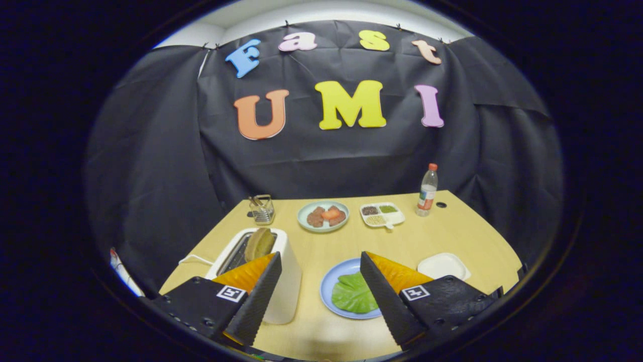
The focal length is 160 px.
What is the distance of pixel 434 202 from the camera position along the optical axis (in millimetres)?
652

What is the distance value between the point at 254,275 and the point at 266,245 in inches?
5.92

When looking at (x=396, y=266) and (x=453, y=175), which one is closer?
(x=396, y=266)

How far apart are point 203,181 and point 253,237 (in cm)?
78.4

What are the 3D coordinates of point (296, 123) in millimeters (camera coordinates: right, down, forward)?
(-156, -361, 776)

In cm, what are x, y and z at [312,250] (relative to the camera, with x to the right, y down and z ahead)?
(-4.2, 22.8, 45.4)

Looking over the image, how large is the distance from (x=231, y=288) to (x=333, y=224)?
1.683ft

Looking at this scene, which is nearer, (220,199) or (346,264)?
(346,264)

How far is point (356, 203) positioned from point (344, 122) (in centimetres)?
47.2

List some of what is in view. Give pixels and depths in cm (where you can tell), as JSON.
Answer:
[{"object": "white toaster", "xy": [281, 281]}, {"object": "white empty tray", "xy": [443, 265], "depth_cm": 30.2}, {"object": "blue plate", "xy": [329, 281], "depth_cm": 32.1}, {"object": "plastic bottle", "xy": [427, 190], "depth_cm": 51.6}, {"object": "light wooden table", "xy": [452, 236], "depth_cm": 40.8}, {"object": "small wire holder", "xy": [261, 209]}]

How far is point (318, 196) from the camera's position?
90.4cm

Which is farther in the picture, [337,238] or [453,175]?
[453,175]

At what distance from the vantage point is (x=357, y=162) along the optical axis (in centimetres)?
83.8

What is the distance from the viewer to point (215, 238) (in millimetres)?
486

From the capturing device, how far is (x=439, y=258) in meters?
0.330

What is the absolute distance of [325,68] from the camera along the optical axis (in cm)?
65.1

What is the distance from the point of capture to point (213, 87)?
1.999 ft

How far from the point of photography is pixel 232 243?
0.248 meters
